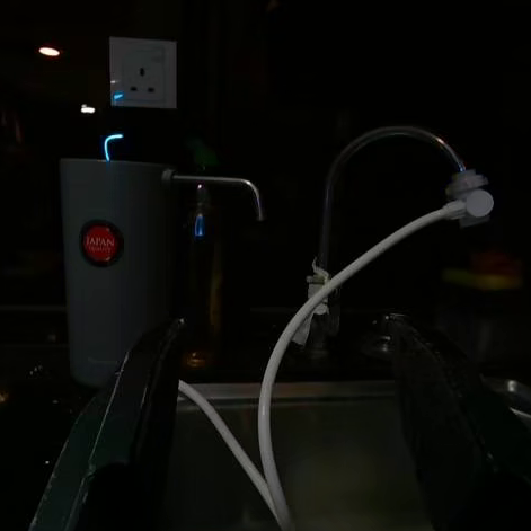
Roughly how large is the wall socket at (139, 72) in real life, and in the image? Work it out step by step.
Real span ≈ 8.2 cm
Edge pixels: (109, 72), (176, 72)
Apparent span = 176 - 109 = 67 px
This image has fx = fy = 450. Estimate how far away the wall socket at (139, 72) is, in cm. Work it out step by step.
Depth = focal length × real span / apparent span = 450 × 8.2 / 67 = 55.1 cm
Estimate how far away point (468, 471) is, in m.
0.069
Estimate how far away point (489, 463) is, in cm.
6.5
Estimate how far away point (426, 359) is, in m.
0.085
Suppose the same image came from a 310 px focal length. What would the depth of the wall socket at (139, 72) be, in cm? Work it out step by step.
Depth = focal length × real span / apparent span = 310 × 8.2 / 67 = 37.9 cm
